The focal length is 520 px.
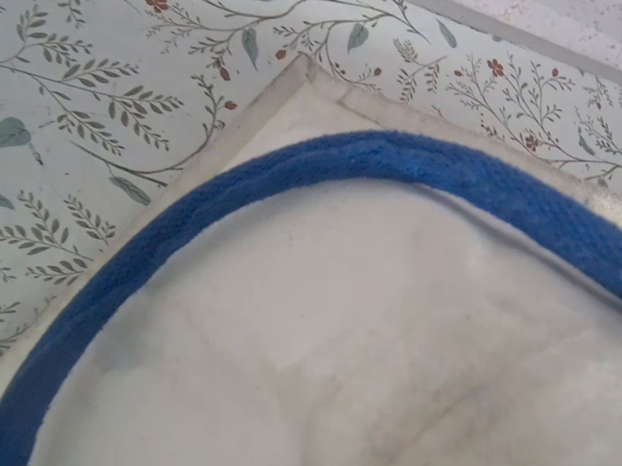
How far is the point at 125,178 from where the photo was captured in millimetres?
333

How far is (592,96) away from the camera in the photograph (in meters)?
0.53

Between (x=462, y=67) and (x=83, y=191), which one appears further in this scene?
(x=462, y=67)

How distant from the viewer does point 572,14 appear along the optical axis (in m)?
0.55

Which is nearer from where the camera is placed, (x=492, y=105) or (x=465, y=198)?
(x=465, y=198)

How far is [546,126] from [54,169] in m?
0.41

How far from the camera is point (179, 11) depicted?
385 millimetres

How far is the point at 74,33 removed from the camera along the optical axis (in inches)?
13.85

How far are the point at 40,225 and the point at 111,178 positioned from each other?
0.05m

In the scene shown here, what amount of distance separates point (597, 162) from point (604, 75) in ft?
0.34

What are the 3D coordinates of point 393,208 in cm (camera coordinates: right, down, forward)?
(2.2, -0.6, 14.4)

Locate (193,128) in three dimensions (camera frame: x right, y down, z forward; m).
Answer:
(-0.080, -0.065, 0.361)

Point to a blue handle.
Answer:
(174, 234)

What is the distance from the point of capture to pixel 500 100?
47.7cm

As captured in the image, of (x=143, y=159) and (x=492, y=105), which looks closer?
(x=143, y=159)

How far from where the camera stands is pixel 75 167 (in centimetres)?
32.4

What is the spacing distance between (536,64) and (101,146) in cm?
40.4

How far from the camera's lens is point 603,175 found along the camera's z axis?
19.64 inches
